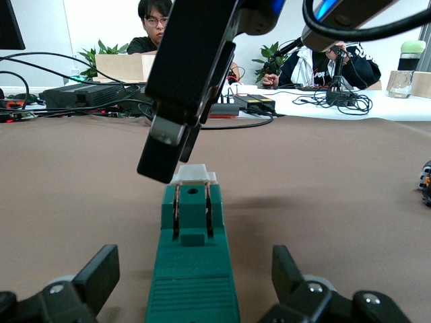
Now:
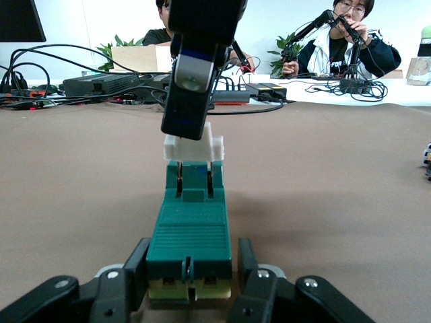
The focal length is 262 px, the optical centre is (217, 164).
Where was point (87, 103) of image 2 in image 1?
[69, 116]
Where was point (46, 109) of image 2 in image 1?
[24, 121]
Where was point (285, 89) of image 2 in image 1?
[273, 102]
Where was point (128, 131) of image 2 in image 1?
[115, 149]
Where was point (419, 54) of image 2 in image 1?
[399, 68]
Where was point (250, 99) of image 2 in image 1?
[240, 112]
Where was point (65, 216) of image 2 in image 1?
[46, 257]
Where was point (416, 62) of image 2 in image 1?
[396, 76]
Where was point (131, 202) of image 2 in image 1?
[121, 238]
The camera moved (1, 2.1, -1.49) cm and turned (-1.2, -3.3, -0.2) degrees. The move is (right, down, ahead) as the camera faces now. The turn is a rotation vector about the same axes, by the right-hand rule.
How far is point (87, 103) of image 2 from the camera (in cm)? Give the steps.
Match in image 1: (69, 116)
Lens distortion: small
Corrected for the turn = (69, 116) rotated by (1.2, 3.3, 0.2) degrees = (88, 111)
Shift in y = 111 - 103 = 8 px, too small to triangulate
Depth ≈ 63.6 cm
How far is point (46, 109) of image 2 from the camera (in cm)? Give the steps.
Match in image 1: (24, 121)
Lens distortion: small
Corrected for the turn = (24, 121) rotated by (1.2, 3.3, 0.2) degrees = (46, 117)
Shift in y = 117 - 109 = 8 px, too small to triangulate
Depth ≈ 59.5 cm
